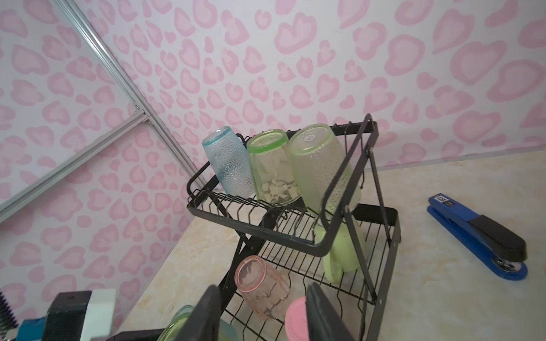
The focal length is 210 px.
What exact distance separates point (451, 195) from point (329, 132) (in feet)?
1.207

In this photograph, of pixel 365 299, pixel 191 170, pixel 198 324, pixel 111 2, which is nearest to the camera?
pixel 198 324

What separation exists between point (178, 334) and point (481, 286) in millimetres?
438

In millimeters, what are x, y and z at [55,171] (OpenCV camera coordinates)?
(-586, 4, 529)

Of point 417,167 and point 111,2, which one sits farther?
point 111,2

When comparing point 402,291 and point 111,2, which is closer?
point 402,291

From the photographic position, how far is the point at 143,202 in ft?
2.434

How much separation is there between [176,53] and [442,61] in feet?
2.152

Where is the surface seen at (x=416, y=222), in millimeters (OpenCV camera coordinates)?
(285, 98, 436)

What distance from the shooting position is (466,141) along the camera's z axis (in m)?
0.508

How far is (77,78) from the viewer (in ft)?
2.033

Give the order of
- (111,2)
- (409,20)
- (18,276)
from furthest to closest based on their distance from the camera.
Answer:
(111,2) > (18,276) > (409,20)

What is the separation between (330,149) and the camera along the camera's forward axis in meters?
0.241

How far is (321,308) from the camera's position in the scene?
76 mm

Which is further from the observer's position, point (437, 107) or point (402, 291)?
point (437, 107)

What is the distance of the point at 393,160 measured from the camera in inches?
23.30

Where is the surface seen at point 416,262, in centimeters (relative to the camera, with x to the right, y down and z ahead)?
(25.1, 15.2, 38.2)

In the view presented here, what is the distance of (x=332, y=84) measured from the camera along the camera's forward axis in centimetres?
53.1

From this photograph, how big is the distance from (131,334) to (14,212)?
20.26 inches

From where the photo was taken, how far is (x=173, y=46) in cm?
60.9

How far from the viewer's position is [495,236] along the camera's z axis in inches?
12.36

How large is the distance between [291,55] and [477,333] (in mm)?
566

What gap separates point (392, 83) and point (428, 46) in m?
0.080
